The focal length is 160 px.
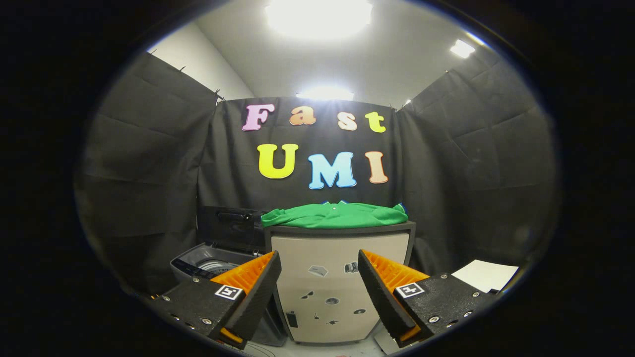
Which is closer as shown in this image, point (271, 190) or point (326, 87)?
point (271, 190)

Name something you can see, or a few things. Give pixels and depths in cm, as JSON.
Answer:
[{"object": "beige cabinet", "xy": [340, 277], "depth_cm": 36.2}]

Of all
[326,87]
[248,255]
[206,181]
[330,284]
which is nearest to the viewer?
[330,284]

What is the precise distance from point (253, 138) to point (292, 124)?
358 millimetres

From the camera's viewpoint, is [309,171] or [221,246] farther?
[309,171]

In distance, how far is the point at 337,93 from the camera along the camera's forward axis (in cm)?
246.7

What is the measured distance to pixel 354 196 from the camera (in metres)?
1.189

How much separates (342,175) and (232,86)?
2187 mm

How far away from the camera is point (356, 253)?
364mm

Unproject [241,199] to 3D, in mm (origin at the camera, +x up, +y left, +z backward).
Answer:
(-120, 580, -1066)

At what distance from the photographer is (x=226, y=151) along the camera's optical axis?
42.96 inches

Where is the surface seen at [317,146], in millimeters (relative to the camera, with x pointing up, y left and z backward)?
(353, 38, -1248)

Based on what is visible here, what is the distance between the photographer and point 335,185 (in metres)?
1.196

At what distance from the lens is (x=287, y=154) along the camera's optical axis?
4.014ft

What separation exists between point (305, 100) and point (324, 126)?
0.389 meters

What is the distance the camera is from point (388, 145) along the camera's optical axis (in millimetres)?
1281

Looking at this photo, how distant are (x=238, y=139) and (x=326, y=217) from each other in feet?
3.747

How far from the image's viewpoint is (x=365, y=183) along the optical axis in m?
1.209
